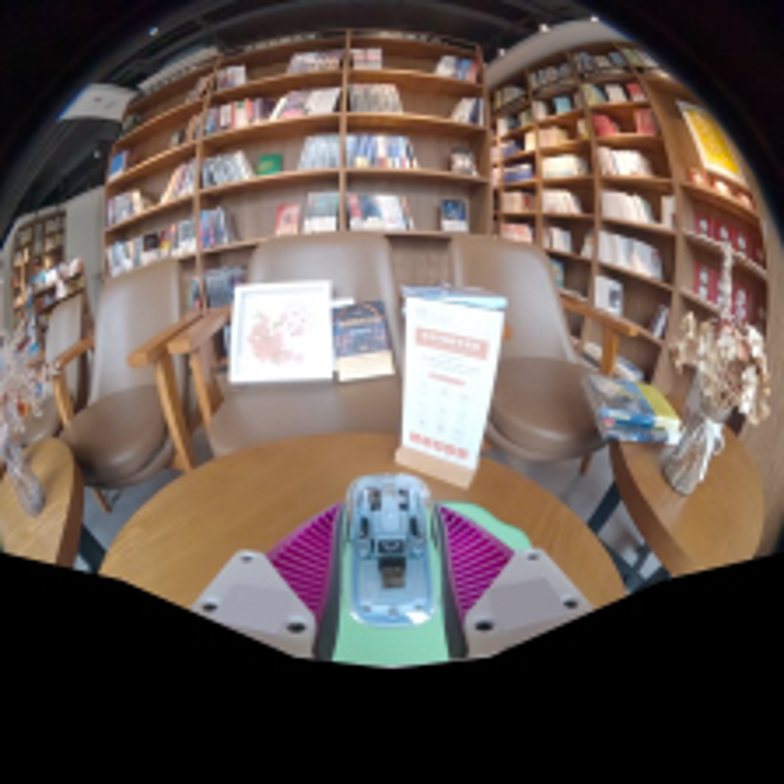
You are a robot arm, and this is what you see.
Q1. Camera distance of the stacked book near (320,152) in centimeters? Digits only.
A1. 127.7

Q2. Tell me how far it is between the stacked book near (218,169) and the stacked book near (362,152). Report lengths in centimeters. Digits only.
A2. 85.0

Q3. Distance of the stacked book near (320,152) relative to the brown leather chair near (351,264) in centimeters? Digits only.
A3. 105.8

